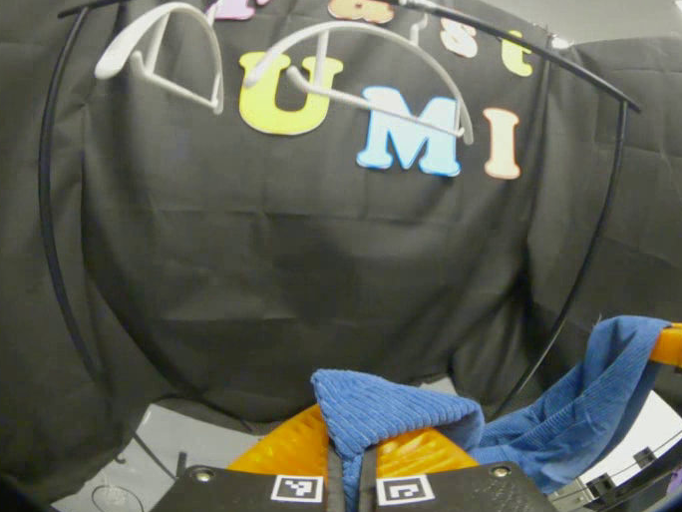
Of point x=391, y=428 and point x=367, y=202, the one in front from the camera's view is point x=391, y=428.
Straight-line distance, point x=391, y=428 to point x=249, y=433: one thousand two hundred forty-four millimetres.
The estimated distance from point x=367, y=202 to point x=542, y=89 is eight hundred seventy-five millimetres.
